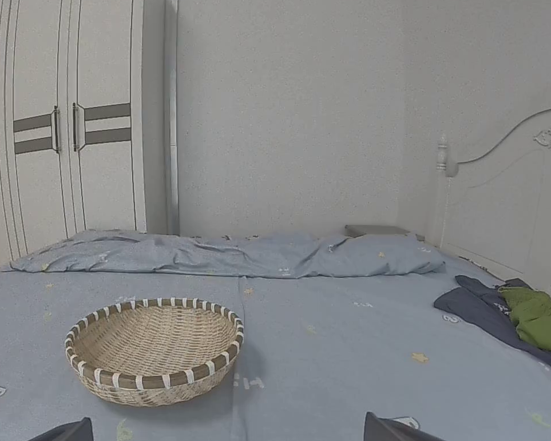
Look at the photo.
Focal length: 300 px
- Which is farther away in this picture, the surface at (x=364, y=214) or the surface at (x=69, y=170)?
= surface at (x=364, y=214)
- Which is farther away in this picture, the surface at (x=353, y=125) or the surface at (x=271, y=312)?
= surface at (x=353, y=125)
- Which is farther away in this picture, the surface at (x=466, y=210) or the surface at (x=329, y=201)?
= surface at (x=329, y=201)
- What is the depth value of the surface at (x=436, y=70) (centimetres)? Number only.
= 159
